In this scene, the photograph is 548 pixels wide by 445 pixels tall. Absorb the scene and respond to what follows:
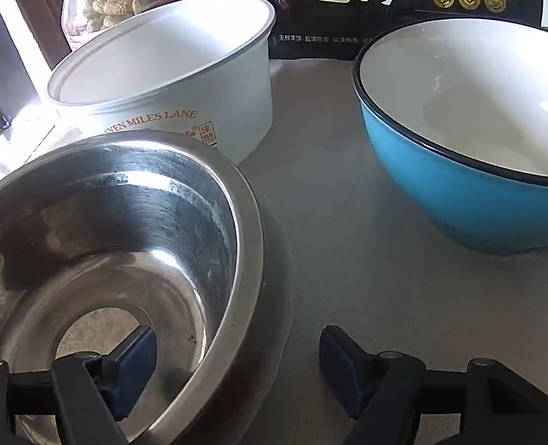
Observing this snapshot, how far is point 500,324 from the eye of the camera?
0.522ft

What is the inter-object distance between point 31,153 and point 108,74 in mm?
1168

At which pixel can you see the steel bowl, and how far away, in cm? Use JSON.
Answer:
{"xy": [92, 242], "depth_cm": 18.0}

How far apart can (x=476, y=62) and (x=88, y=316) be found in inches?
9.29

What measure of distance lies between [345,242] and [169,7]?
220mm

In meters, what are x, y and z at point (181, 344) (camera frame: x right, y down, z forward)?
(-0.036, 0.047, 0.159)

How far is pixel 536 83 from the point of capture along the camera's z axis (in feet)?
0.627

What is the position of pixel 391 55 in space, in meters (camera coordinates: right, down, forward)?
(0.060, -0.083, 0.197)

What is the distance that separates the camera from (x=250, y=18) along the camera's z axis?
0.248m

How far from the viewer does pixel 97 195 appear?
0.573ft

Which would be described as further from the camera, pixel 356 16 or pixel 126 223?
pixel 356 16

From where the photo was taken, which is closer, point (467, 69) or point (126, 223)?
point (126, 223)

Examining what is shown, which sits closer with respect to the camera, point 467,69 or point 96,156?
point 96,156

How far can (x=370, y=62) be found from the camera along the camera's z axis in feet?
0.614

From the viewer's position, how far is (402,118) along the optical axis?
19.4cm

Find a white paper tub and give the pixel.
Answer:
(167, 75)

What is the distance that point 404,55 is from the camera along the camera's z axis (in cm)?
20.2

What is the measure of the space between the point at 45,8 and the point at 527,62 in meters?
1.306

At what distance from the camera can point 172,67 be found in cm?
30.6
